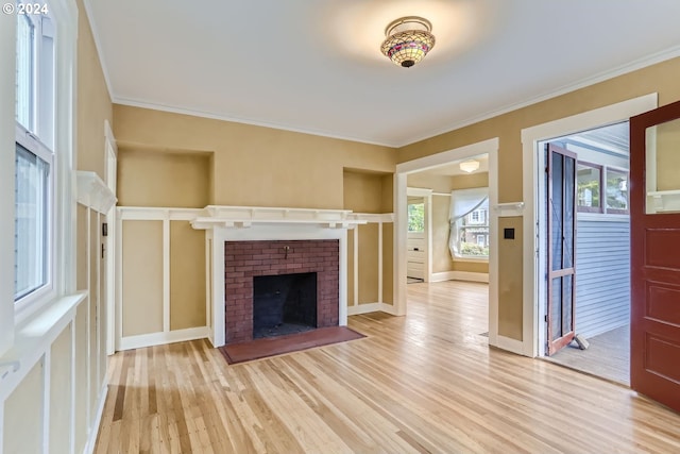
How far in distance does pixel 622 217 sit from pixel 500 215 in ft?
7.87

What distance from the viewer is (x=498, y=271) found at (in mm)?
3777

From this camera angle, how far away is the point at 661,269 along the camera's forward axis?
252cm

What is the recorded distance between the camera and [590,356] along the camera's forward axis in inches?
140

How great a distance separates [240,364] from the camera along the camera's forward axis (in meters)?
3.30

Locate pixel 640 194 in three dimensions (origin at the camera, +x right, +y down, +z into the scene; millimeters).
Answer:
(2389, -262, 2656)

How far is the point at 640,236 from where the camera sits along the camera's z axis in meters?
2.66

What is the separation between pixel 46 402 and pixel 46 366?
13 centimetres

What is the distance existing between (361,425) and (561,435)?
1.29 m

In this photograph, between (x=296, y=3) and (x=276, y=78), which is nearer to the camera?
(x=296, y=3)

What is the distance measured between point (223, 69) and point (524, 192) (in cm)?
317

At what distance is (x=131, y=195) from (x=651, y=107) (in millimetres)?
5013

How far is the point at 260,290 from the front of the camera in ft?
14.6

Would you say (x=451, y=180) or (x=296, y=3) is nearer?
(x=296, y=3)

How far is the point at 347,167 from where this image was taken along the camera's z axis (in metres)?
4.89

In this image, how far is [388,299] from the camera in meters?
5.39

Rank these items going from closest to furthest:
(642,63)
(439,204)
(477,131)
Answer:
(642,63) → (477,131) → (439,204)

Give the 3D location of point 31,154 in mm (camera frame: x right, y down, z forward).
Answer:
(-1200, -281, 1298)

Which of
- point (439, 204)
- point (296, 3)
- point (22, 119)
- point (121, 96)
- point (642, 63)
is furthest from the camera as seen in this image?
point (439, 204)

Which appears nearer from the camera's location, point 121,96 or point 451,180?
point 121,96

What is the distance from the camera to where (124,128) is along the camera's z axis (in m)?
3.48

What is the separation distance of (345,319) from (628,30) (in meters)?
4.01

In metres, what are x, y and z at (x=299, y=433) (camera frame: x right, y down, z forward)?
(-0.27, 1.36, 2.21)
